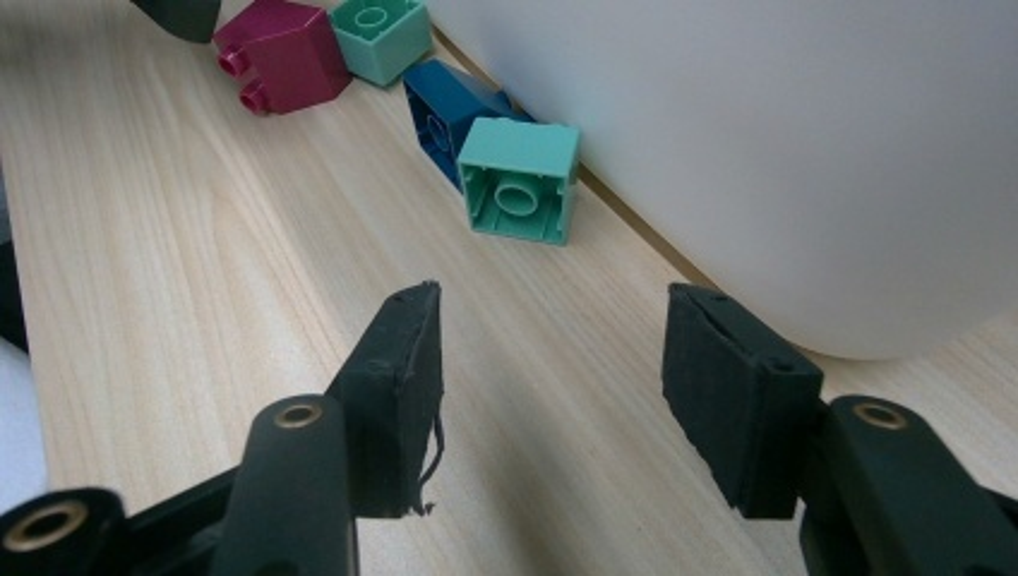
Query: With zero at the image's left edge, would a horizontal ruler reading at the magenta brick at <282, 56> exceed one at the mint-green square brick at <517, 159>?
Result: No
Query: To crop away whatever lies beyond the magenta brick at <282, 56>, on the side opposite the mint-green square brick at <517, 159>, which edge of the image would you trim, left or right?
Result: Left
